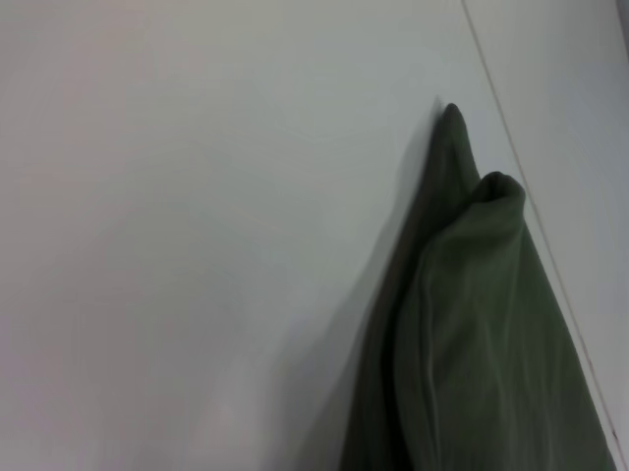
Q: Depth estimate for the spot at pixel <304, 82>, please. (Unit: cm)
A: The depth is 20.6 cm.
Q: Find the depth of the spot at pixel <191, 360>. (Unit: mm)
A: It's about 153 mm away.
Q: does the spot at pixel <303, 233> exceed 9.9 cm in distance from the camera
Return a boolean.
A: true
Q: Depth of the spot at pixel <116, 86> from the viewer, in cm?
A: Close to 14.2 cm.
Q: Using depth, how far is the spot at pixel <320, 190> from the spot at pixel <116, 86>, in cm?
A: Roughly 8.6 cm in a straight line.
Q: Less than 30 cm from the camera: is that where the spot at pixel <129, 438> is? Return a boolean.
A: true
